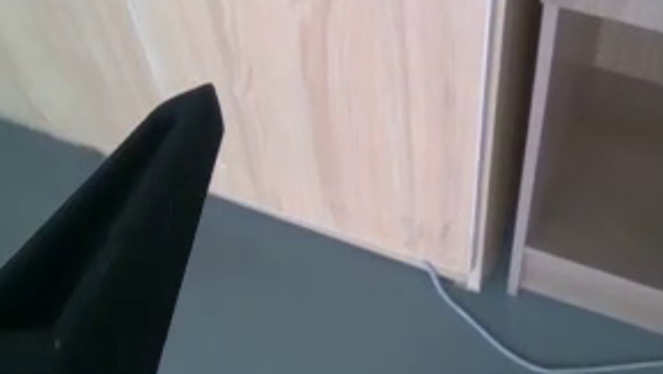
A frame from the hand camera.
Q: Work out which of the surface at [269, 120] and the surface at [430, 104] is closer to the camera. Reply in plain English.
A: Weighing the surface at [269, 120] against the surface at [430, 104] for camera distance, the nearer is the surface at [430, 104].
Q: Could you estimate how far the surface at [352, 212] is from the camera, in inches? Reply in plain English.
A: The scene depth at the surface at [352, 212] is 36.4 inches.
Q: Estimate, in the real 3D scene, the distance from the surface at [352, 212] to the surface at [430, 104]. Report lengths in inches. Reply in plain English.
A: The distance from the surface at [352, 212] to the surface at [430, 104] is 9.4 inches.
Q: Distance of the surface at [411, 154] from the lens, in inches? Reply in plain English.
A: Seen from the camera, the surface at [411, 154] lies at a depth of 31.1 inches.
